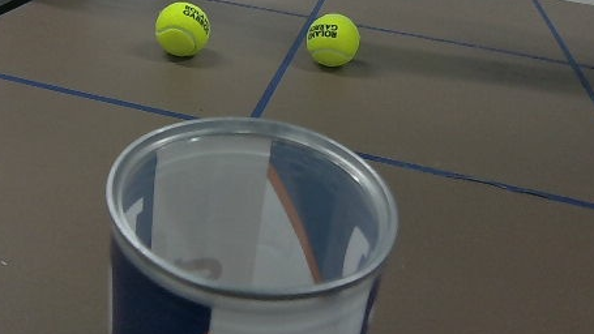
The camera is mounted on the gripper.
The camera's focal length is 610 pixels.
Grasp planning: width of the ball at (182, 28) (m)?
0.066 meters
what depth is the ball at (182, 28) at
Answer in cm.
74.3 centimeters
